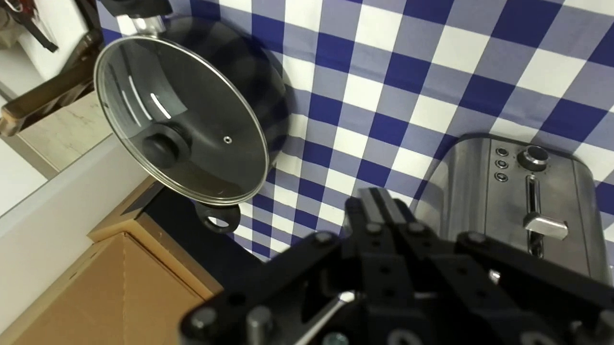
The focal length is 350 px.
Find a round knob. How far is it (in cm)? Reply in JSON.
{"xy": [534, 157], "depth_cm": 35.3}
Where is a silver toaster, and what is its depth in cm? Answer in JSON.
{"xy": [509, 211], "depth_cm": 32.6}
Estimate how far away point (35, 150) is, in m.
3.021
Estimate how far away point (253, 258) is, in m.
1.154
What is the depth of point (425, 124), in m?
0.437
